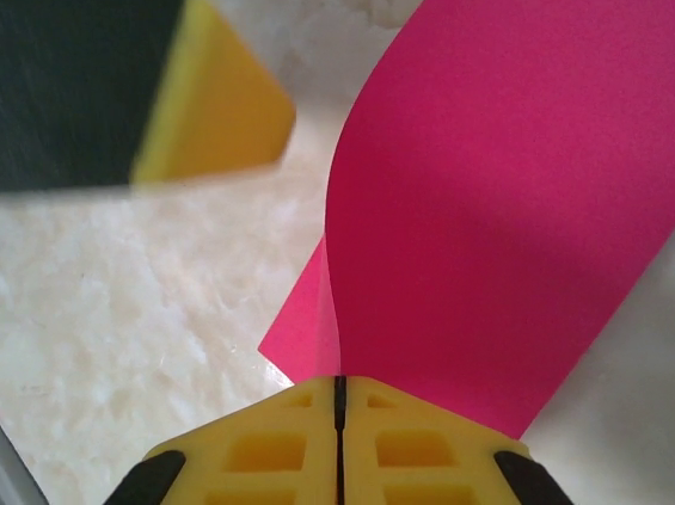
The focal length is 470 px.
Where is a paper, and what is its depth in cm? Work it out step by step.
Location: (528, 146)
Endpoints: (388, 51), (660, 246)
Size in pixels = √((660 − 388)² + (246 − 51)²) = 335 px
True size ≈ 10.9 cm
Distance from the camera = focal length × true size ÷ size in pixels = 470 × 10.9 ÷ 335 = 15.3 cm
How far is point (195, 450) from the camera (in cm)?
6.4
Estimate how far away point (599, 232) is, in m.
0.134
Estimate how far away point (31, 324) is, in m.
0.257
